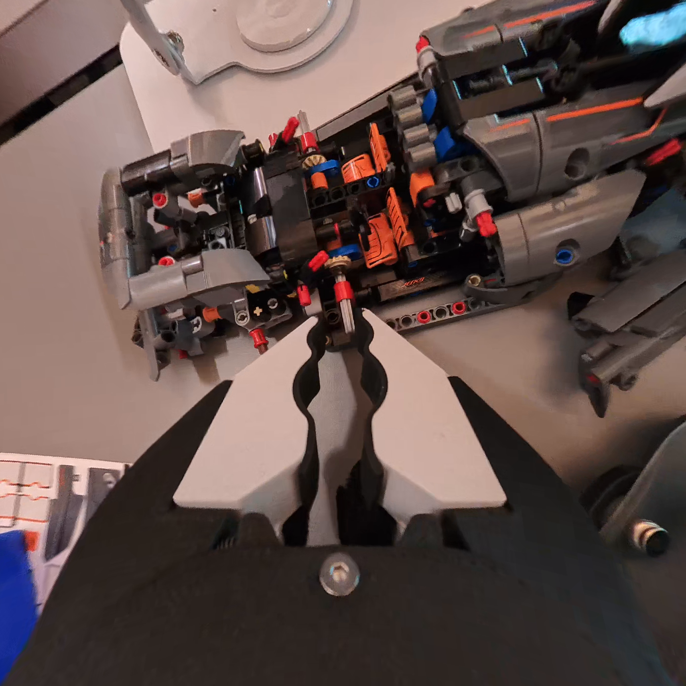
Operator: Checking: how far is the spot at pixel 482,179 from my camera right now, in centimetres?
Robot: I'd estimate 11.4 cm.
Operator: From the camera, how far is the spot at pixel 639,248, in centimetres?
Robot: The spot at pixel 639,248 sits about 13.4 cm away.
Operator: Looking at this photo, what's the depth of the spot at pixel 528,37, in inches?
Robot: The depth is 4.2 in.
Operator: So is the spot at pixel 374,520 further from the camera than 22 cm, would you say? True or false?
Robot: false
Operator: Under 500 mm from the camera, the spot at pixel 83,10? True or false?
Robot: true
